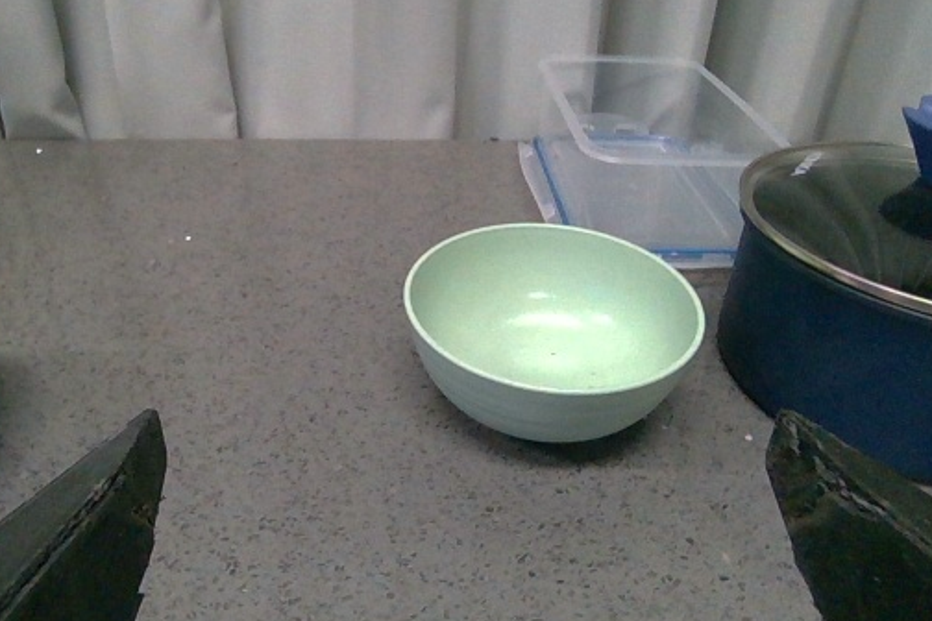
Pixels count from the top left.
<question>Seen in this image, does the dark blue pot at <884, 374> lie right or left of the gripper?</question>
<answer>Right</answer>
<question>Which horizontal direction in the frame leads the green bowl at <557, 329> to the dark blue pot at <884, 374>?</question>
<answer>Right</answer>
